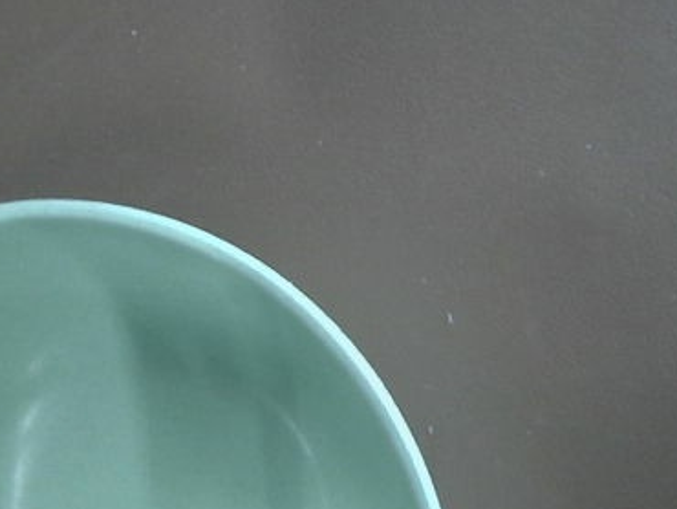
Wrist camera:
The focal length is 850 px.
What distance is there between point column 676, row 292 and point column 544, row 205?
A: 33 mm
B: 46 mm
=> A
How far does point column 544, row 8 sit from point column 194, row 328?
A: 58 mm
B: 103 mm
=> B
From where this photo was taken, how far away is point column 50, row 86?
A: 205 mm
B: 116 mm
=> A
How far away does point column 304, row 167 sit from the point where this was shot?
A: 119 mm
B: 191 mm
=> B
Estimate the distance that separates point column 361, row 149 and point column 304, row 167. Use millimeters.
=> 14 mm
the depth at point column 544, row 205?
A: 57 mm
B: 179 mm
C: 83 mm
D: 122 mm
=> B
